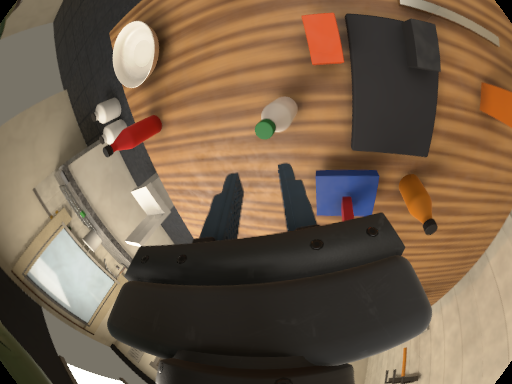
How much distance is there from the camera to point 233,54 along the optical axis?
13.98 inches

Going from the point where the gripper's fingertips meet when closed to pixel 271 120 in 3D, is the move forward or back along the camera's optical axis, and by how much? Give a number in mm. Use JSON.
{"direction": "forward", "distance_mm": 124}

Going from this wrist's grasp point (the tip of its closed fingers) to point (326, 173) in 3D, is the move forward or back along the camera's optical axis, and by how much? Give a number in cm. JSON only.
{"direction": "forward", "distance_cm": 27.1}

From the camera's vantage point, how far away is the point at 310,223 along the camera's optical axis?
8.3 centimetres

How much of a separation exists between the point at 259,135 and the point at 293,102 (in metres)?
0.16

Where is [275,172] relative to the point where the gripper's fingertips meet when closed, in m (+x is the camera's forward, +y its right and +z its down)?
(0.373, 0.052, -0.045)

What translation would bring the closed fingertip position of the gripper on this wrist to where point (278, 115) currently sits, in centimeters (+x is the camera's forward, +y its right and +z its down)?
(14.5, 3.5, -12.0)

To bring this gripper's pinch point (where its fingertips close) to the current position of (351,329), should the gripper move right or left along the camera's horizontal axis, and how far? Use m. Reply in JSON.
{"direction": "right", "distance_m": 0.019}

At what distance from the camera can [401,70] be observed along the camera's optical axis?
238mm

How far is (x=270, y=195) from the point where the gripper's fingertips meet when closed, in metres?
0.43

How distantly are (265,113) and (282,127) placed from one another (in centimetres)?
4.0

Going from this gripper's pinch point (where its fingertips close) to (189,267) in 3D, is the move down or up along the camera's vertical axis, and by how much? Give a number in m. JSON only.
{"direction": "down", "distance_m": 0.039}

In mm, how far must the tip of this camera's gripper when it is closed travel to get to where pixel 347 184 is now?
336

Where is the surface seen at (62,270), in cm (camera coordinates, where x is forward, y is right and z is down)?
(174.2, -343.1, 139.2)

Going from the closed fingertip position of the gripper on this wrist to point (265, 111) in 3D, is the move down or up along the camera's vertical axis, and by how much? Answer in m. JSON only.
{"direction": "up", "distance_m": 0.134}

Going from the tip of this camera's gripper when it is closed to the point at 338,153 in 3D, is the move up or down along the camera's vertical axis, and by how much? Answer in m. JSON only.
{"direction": "up", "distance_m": 0.087}

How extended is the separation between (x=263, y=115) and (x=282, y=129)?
0.04 metres

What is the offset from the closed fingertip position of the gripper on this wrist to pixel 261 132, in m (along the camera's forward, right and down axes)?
(0.123, 0.005, -0.081)

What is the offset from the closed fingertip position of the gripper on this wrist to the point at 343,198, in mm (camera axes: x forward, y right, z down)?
(272, 214, 27)

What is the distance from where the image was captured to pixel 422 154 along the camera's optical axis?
31.9cm
